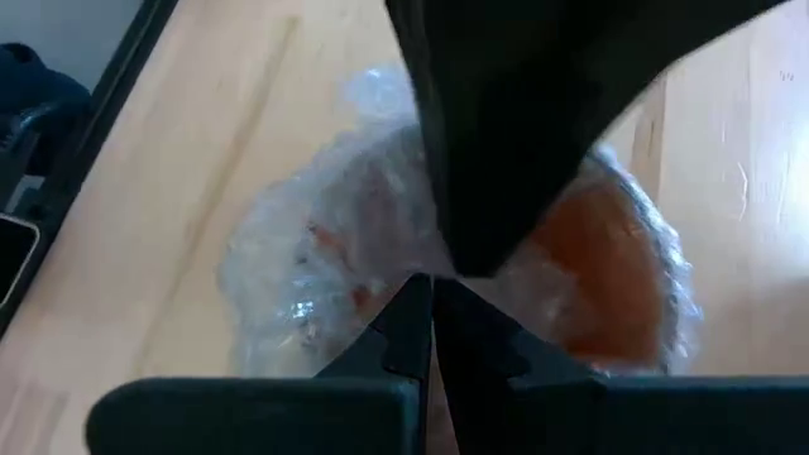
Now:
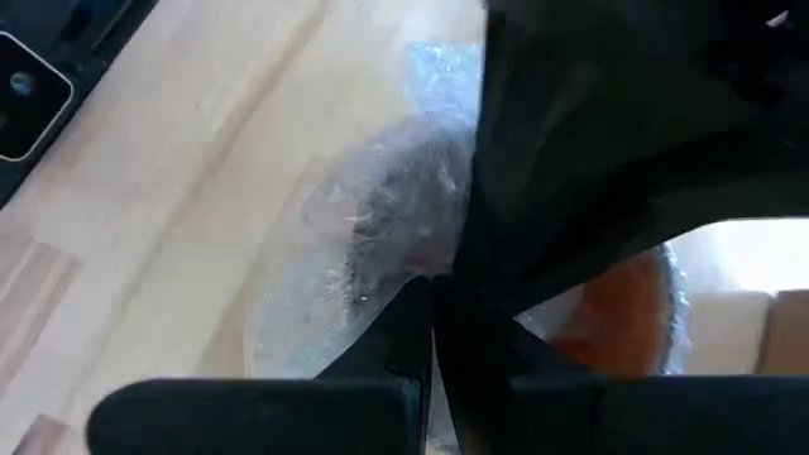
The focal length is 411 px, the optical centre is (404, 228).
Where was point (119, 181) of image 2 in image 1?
[95, 307]
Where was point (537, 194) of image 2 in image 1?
on the gripper
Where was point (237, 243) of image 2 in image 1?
[213, 345]
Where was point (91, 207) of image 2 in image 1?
[72, 339]
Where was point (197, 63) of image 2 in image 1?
[154, 179]
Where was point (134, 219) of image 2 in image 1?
[113, 341]
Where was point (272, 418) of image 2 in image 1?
on the gripper
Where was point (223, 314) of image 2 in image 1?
hidden
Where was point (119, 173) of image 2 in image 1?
[95, 300]
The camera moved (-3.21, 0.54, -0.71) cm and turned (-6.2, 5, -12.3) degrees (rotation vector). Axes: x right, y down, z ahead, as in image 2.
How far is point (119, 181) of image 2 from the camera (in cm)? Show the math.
In image 1: (95, 307)
Lens distortion: small
Without the rotation = (95, 307) rotated by (6.2, -5, 12.3) degrees = (31, 190)
Shift in x = 31 − 119 = -88 px
Pixels from centre = 31 − 404 = -373 px
Depth = (focal length × move right − pixels from centre × move ahead) / shift = (411 × (-3.21) − (-373) × (-0.71)) / (-88) = (-1319.31 − 264.83) / (-88) = -1584.14 / (-88) = 18.0 cm
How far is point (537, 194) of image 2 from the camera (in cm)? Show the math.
In image 1: it moves with the camera, so can't triangulate
Depth by eye ≈ 7.0 cm
